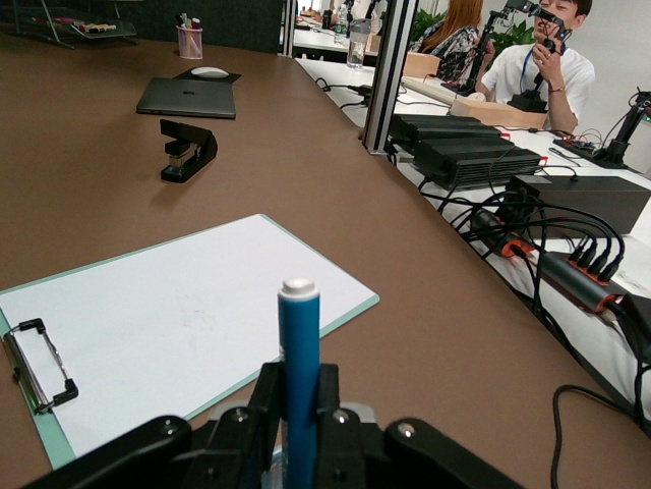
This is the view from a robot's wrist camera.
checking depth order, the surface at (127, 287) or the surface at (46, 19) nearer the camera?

the surface at (127, 287)

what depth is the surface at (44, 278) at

0.386 m

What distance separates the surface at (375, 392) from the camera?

0.331 m

